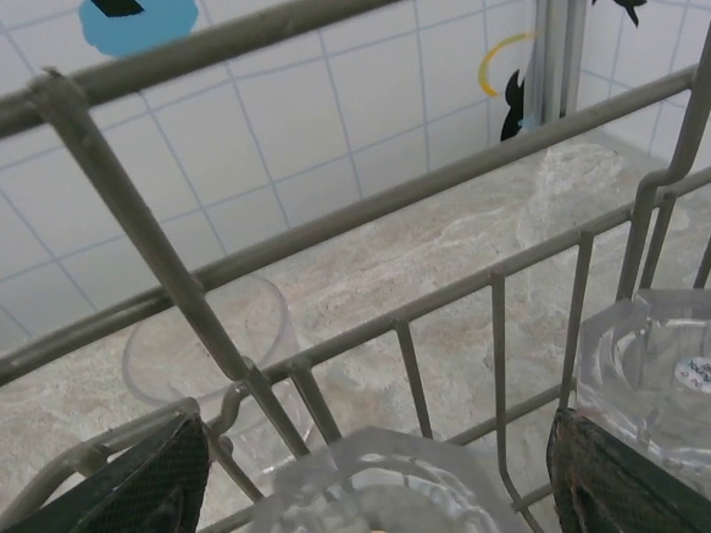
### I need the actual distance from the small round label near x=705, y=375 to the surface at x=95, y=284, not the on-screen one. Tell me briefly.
Just about 19.0in.

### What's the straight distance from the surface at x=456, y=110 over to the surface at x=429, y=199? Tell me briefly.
roughly 5.1in

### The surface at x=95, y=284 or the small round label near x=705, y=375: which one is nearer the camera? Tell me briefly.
It's the small round label near x=705, y=375.

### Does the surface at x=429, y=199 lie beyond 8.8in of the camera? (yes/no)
yes

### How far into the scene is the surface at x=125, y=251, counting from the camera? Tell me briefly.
About 18.0in from the camera.

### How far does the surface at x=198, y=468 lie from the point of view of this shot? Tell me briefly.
Close to 3.6in.

